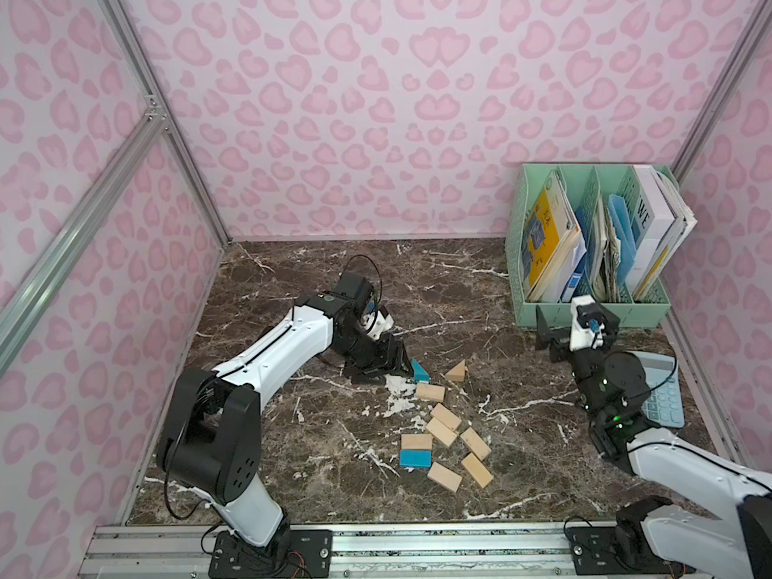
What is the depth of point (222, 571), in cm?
73.4
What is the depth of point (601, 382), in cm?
63.6
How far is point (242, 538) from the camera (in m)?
0.61
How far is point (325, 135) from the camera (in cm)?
103.8
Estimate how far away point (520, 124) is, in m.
1.02
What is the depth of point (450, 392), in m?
0.94
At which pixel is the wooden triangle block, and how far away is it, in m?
(456, 374), 0.955 m
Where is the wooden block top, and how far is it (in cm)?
(424, 391), 93.4 cm
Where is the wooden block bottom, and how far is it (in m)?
(444, 476), 0.827 m
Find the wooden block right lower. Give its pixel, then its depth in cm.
(471, 462), 83.9 cm
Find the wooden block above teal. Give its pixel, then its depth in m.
(409, 442), 0.865 m
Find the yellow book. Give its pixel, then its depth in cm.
(550, 226), 98.6 cm
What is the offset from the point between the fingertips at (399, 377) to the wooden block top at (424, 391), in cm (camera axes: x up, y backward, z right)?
-5.1, -8.6, 5.0
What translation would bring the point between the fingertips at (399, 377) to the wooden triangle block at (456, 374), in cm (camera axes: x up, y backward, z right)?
-2.0, -10.6, 12.1
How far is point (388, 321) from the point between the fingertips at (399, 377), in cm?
10.9
